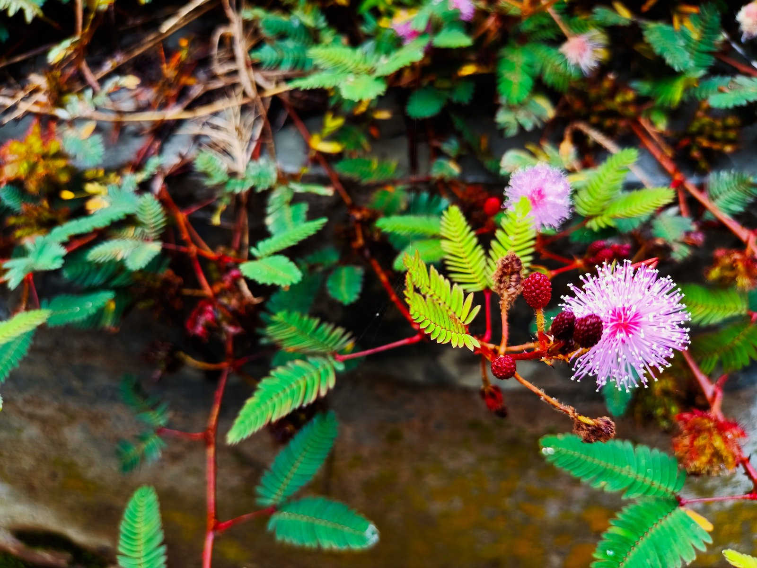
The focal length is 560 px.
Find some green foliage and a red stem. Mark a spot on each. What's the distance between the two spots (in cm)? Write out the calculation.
Green foliage: pixel (616, 465), depth ≈ 11.1 cm
Red stem: pixel (382, 348), depth ≈ 12.8 cm
Difference in the image plane ≈ 5.1 cm
Depth difference = 12.8 - 11.1 = 1.7 cm
Total distance = √(difference in the image plane² + depth difference²) = √(5.1² + 1.7²) = 5.4 cm
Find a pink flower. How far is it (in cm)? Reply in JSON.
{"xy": [629, 324], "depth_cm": 9.9}
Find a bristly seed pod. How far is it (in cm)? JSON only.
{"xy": [508, 279], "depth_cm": 9.6}
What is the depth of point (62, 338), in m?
0.158
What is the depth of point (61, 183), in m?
0.148
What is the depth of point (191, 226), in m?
0.152
